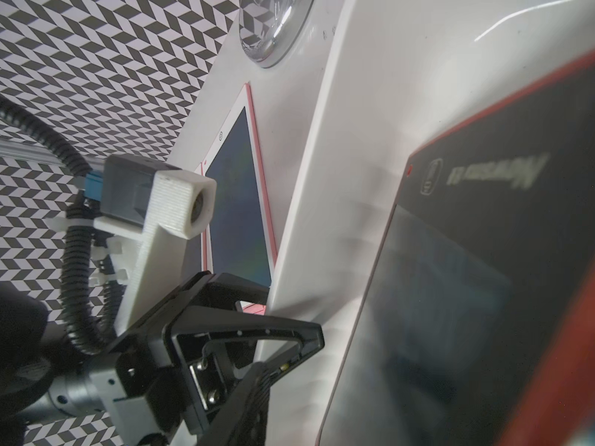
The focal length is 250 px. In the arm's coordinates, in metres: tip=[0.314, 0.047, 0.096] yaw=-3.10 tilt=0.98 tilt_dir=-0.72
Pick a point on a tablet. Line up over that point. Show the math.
Tablet: pixel (239, 251)
Spot straight below the gripper: (393, 337)
Error right in the image ≈ -0.198 m
Error up in the image ≈ 0.054 m
Image right, in the arm's axes = (cos(yaw), sin(yaw)) = (cos(-3.10), sin(-3.10)) = (-0.999, -0.042)
Image up, in the arm's axes = (-sin(yaw), cos(yaw)) = (0.042, -0.999)
Move = error right · image right + error up · image up = -0.198 · (-0.999, -0.042) + 0.054 · (0.042, -0.999) = (0.200, -0.046) m
Goal = tip + move = (0.314, 0.047) + (0.200, -0.046) = (0.514, 0.001) m
Distance to move = √(0.200² + (-0.046)²) = 0.205 m
Already lined up (within 0.02 m)? 0.205 ≥ 0.02, so no
